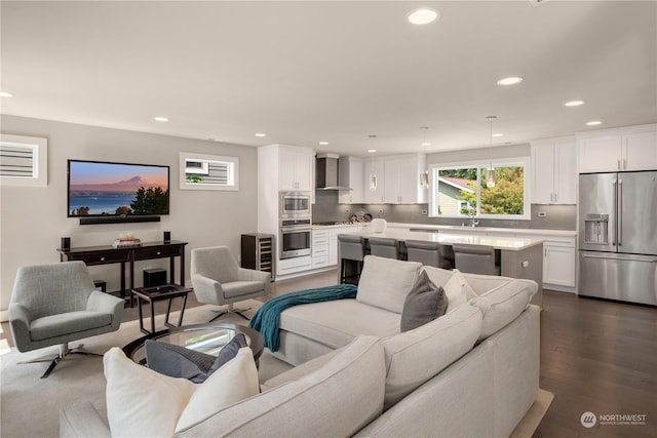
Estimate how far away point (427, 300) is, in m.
2.266
